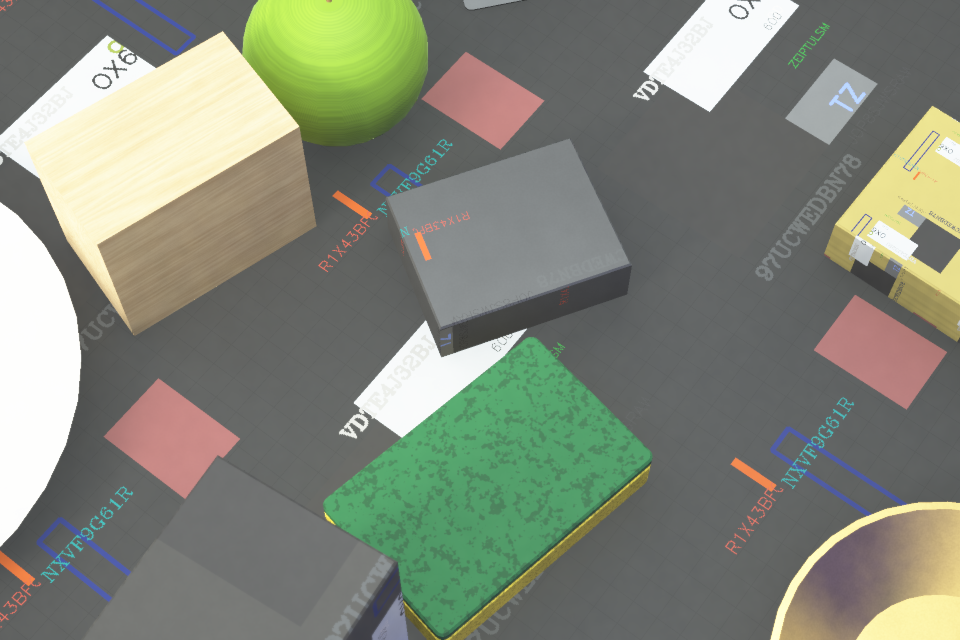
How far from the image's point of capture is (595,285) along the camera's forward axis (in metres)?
0.708

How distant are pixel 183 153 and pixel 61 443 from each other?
12.7cm

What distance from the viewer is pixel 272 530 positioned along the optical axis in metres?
0.503

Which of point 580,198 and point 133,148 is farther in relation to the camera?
point 580,198

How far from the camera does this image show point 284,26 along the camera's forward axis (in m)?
0.707

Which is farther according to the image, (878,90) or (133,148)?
(878,90)

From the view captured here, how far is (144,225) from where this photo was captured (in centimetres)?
65.9

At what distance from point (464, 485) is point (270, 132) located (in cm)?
16.2

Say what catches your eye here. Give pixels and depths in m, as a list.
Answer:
- box (507, 246): 0.707 m
- block (177, 181): 0.662 m

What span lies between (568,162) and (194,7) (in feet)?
0.680

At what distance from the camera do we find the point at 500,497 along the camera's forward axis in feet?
2.158

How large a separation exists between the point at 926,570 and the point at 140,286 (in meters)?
0.339

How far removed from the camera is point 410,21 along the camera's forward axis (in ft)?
2.366

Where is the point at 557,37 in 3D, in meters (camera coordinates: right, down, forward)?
(0.037, -0.134, 0.792)

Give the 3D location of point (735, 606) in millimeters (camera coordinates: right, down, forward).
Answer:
(102, 114, 664)

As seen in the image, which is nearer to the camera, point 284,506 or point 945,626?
point 284,506

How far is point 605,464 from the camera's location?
0.664 meters

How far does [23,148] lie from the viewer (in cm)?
76.3
